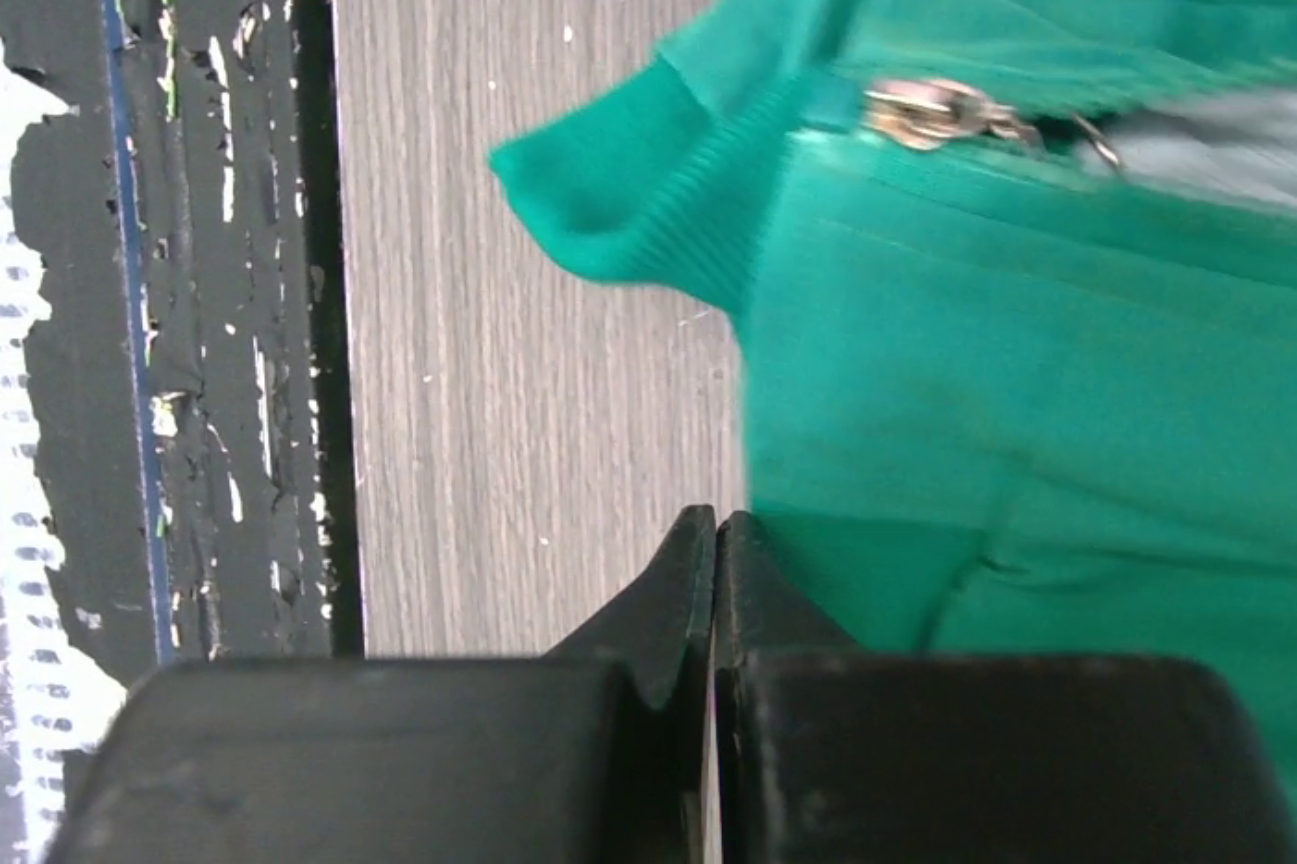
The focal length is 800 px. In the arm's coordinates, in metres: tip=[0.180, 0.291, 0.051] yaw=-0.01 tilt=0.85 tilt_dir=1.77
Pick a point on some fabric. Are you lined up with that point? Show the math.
Fabric: pixel (1133, 411)
Going straight down, the gripper lands at: (757, 497)
Offset right in the image ≈ 0.077 m
Offset up in the image ≈ 0.022 m
Image right, in the arm's axes = (cos(yaw), sin(yaw)) = (cos(-0.01), sin(-0.01)) = (1.000, -0.010)
Image up, in the arm's axes = (-sin(yaw), cos(yaw)) = (0.010, 1.000)
Move = offset right × image right + offset up × image up = 0.077 × (1.000, -0.010) + 0.022 × (0.010, 1.000) = (0.077, 0.021) m
New position = tip + move = (0.180, 0.291) + (0.077, 0.021) = (0.257, 0.312) m
Distance to move = √(0.077² + 0.021²) = 0.080 m
Lined up (within 0.02 m)? 0.080 ≥ 0.02, so no
